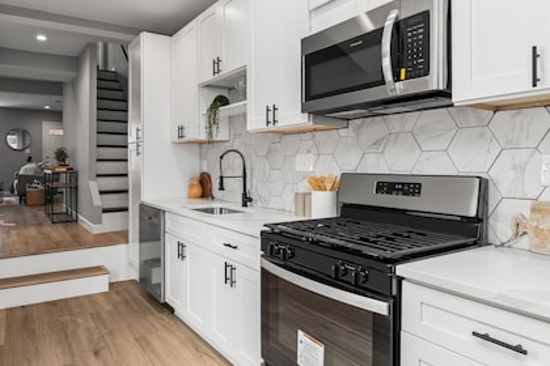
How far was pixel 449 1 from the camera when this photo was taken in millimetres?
1545

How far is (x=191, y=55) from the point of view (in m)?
3.39

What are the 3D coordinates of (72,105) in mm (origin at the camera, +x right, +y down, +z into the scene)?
(-3672, -1409, 6812)

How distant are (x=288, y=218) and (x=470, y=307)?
4.44 ft

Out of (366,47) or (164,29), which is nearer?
(366,47)

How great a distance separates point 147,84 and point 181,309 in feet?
6.69

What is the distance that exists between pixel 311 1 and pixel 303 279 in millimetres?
1410

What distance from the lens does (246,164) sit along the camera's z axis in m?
3.26

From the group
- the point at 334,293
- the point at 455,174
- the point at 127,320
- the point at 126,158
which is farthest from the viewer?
the point at 126,158

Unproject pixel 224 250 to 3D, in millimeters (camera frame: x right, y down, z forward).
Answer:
(-317, 408, 2423)

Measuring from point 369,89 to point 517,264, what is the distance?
859 millimetres

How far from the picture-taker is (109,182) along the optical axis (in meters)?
5.58

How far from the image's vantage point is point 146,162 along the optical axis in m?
3.61

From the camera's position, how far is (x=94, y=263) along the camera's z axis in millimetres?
3953

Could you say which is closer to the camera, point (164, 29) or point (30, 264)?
point (30, 264)

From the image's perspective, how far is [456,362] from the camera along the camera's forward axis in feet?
4.15

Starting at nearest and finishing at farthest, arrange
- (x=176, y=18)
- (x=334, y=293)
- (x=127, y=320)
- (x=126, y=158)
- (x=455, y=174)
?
(x=334, y=293) → (x=455, y=174) → (x=127, y=320) → (x=176, y=18) → (x=126, y=158)

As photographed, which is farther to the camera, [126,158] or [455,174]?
[126,158]

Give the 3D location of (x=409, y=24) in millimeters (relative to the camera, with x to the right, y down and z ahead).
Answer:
(516, -624, 1607)

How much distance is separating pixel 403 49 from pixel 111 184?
16.2 ft

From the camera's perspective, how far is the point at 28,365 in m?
2.36

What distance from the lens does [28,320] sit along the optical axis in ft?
9.90

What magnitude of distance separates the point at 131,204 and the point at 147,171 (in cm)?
47
